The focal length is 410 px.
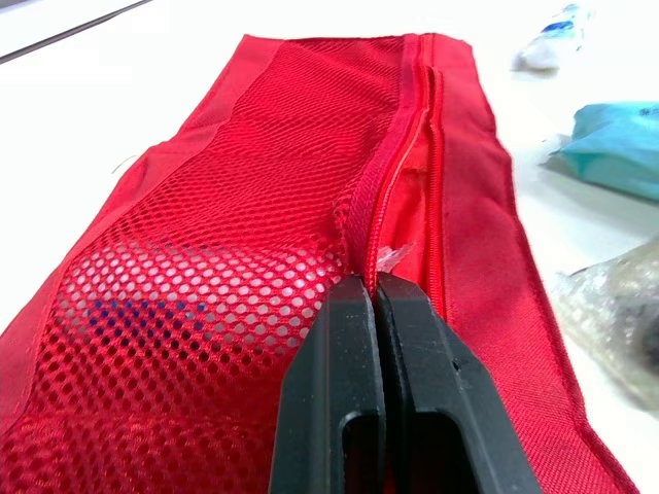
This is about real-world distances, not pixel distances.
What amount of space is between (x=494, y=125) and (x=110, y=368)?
0.681 feet

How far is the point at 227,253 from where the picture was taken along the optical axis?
0.387ft

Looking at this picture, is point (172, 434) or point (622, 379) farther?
point (622, 379)

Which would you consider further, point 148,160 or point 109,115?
point 109,115

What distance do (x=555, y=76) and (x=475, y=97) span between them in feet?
0.344

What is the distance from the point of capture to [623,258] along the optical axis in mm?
166

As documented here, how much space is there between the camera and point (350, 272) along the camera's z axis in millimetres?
105

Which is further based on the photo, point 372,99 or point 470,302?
point 372,99

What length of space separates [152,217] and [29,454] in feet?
0.251

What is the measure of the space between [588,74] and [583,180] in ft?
0.419

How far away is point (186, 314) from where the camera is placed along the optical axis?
10.8 centimetres

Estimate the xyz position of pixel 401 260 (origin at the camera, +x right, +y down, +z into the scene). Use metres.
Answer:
(0.023, 0.003, 0.137)

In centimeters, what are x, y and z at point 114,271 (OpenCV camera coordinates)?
(-6.7, 0.6, 12.1)

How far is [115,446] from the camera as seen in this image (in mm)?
93

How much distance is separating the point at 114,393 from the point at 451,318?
3.85 inches

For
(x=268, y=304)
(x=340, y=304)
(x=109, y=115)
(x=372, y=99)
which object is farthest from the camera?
(x=109, y=115)

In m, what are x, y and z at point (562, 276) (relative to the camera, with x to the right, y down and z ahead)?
(0.091, 0.010, 0.160)

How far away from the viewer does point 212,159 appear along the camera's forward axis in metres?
0.173

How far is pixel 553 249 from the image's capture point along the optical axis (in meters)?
0.170

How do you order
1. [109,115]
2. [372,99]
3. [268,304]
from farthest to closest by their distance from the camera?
[109,115]
[372,99]
[268,304]

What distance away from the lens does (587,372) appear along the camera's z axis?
13.1cm

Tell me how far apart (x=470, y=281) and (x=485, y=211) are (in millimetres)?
40

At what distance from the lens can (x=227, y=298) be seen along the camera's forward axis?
0.354ft
